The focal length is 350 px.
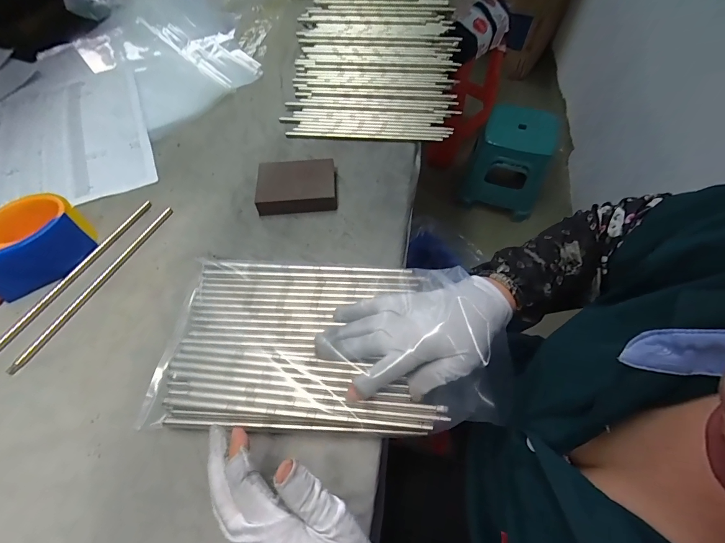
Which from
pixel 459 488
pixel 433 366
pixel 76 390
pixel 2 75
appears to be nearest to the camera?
pixel 433 366

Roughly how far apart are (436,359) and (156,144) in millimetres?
499

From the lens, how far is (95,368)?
34.0cm

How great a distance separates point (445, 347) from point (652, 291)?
5.64 inches

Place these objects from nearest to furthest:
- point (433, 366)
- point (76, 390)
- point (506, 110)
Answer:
point (433, 366) < point (76, 390) < point (506, 110)

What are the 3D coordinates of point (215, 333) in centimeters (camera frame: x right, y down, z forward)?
(-14.5, 6.1, 34.1)

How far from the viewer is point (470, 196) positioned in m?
1.368

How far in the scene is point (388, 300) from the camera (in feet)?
1.077

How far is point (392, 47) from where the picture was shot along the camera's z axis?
59.1 centimetres

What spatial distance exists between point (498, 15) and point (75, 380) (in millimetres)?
1569

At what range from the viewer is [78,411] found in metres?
0.320

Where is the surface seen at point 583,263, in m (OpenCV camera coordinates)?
(0.206, -0.007, 0.324)

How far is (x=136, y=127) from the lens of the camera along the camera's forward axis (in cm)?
52.6

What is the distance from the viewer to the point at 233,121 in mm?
534

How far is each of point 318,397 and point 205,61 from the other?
619 mm

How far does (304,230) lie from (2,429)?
1.099 feet

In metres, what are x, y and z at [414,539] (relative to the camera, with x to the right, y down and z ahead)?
(0.063, 0.324, 0.420)

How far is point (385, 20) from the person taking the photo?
621mm

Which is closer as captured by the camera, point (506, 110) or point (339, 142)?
point (339, 142)

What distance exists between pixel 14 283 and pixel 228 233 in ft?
0.726

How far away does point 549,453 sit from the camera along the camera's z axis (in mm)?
219

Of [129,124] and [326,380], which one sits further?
[129,124]

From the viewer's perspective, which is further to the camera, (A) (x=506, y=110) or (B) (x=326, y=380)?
(A) (x=506, y=110)
